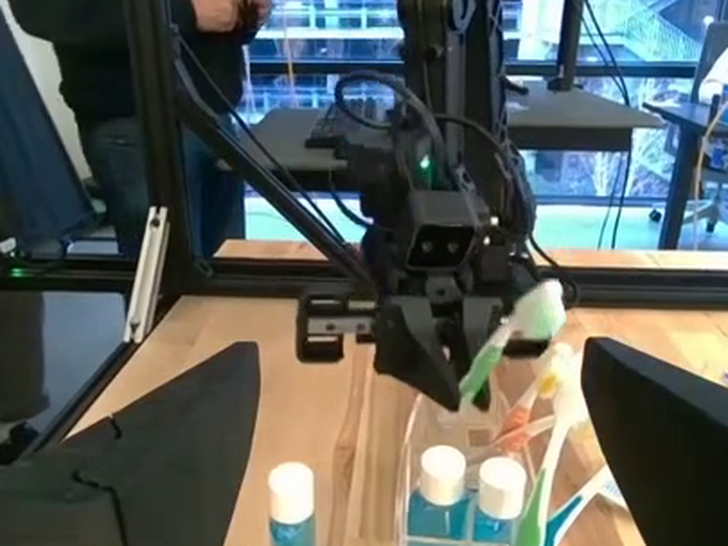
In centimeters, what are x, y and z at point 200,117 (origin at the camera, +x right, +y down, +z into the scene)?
(-16.8, -16.0, 59.8)

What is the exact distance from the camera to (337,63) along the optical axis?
3442 mm

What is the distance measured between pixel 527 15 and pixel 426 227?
10.221 ft

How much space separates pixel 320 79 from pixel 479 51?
3.131m

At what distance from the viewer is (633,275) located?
69.7 cm

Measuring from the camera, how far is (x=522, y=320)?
40.6 cm

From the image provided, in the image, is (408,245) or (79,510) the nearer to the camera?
(79,510)

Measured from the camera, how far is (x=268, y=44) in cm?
343.7

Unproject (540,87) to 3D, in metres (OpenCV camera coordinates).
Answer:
(0.406, -0.429, 1.319)

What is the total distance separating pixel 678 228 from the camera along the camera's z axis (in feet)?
8.322

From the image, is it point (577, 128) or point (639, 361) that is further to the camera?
point (577, 128)

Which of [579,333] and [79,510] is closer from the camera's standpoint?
[79,510]

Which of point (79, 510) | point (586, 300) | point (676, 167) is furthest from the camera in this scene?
point (676, 167)

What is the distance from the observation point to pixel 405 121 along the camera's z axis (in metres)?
0.431

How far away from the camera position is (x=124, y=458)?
6.4 cm

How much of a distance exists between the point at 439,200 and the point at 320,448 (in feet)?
0.684

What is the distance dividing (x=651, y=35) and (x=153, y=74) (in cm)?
351.3

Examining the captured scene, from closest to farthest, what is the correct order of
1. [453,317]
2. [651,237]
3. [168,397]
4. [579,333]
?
[168,397], [453,317], [579,333], [651,237]

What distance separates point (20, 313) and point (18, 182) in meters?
1.527

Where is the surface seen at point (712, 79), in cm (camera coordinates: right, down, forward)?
(140.2, -77.7, 227.2)

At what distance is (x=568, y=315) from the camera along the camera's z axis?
0.639 metres

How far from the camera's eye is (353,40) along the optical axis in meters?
3.401

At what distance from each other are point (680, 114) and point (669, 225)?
496 millimetres
